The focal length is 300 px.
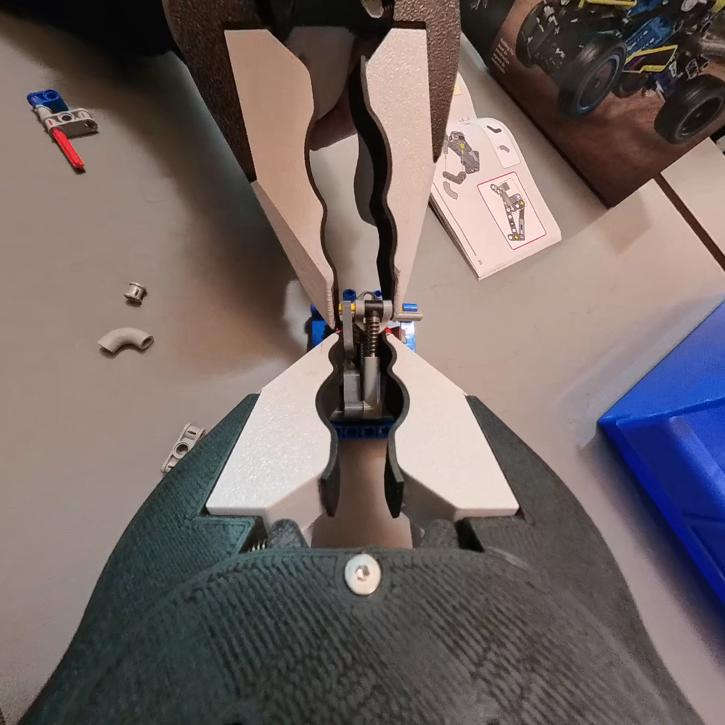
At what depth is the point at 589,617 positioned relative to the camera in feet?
0.157

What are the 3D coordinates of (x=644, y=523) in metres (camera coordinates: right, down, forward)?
(0.184, 0.105, 0.199)

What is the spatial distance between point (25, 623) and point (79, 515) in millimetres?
37

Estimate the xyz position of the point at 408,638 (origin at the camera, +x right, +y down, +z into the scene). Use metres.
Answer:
(0.006, 0.039, 0.043)

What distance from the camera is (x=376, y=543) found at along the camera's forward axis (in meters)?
0.153

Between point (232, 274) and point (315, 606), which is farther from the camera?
point (232, 274)

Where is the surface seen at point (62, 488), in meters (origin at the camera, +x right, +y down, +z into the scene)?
(-0.125, 0.053, 0.127)

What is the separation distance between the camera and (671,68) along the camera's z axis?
216 millimetres

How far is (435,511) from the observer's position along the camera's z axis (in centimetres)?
6.6

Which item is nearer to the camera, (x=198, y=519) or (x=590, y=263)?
(x=198, y=519)

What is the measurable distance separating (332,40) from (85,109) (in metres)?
0.165

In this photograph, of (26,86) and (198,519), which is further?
(26,86)

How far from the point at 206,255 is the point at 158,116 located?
0.102 meters

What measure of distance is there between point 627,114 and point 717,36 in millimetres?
52

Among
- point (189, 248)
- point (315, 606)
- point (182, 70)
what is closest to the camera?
point (315, 606)

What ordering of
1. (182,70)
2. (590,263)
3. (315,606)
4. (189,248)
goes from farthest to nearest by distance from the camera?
(590,263), (182,70), (189,248), (315,606)

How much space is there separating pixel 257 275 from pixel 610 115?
0.316 meters

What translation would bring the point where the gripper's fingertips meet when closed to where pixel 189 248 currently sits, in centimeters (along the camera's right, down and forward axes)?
(-9.7, -5.0, 1.8)

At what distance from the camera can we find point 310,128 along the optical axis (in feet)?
0.351

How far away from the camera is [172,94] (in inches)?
7.76

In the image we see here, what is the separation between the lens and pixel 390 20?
0.105m

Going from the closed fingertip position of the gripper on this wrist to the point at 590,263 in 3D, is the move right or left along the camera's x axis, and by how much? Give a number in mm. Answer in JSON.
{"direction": "right", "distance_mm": 194}

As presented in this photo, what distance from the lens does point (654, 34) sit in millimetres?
214

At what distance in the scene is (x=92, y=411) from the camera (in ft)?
0.451

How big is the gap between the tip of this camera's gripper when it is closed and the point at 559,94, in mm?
304

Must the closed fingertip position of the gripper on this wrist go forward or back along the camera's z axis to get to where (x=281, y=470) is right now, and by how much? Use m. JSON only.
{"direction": "back", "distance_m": 0.082}
